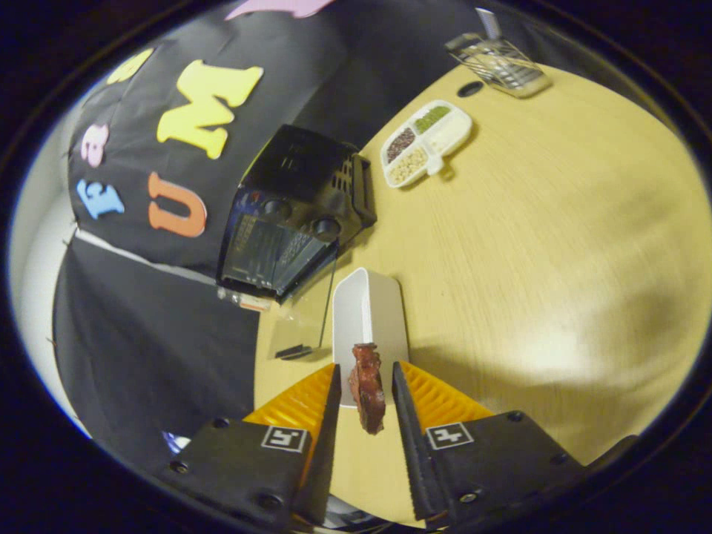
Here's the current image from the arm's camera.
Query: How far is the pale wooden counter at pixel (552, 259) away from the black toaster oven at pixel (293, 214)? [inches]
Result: 11.6 inches
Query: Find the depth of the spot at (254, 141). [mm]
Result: 526 millimetres
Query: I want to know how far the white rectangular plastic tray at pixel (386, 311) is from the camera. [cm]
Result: 22.7 centimetres
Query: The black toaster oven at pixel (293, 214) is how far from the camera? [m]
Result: 0.305 metres
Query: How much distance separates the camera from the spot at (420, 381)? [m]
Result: 0.113 metres
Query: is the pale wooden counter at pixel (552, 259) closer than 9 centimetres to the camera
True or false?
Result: false
